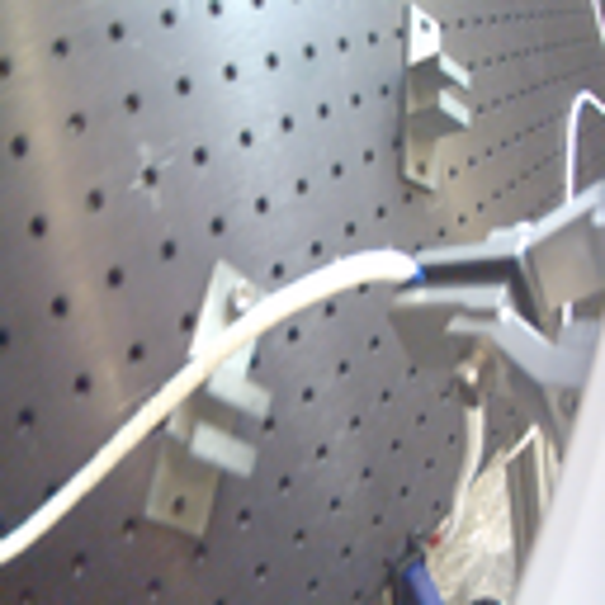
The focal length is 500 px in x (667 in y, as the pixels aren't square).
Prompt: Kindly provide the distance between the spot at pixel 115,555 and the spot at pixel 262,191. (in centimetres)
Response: 13.9 cm

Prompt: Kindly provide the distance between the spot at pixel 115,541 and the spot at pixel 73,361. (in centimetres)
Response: 5.9 cm

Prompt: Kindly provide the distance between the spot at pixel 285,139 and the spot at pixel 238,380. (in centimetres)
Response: 9.6 cm

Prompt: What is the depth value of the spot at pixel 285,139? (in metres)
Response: 0.238 m

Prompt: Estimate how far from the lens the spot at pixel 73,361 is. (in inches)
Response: 7.0 in

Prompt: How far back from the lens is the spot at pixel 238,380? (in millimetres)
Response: 191 mm

